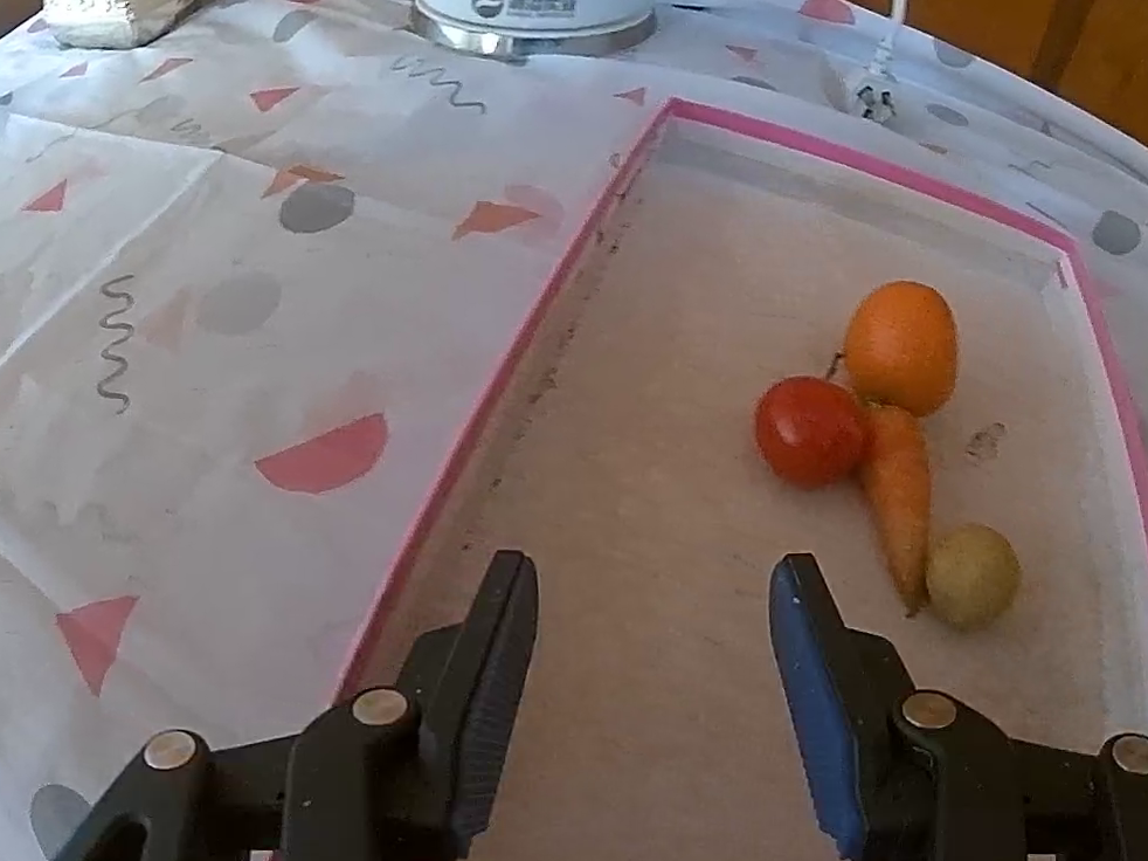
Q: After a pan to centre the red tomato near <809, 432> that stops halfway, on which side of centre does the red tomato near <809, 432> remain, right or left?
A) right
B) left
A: A
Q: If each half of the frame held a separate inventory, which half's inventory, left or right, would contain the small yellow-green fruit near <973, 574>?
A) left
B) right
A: B
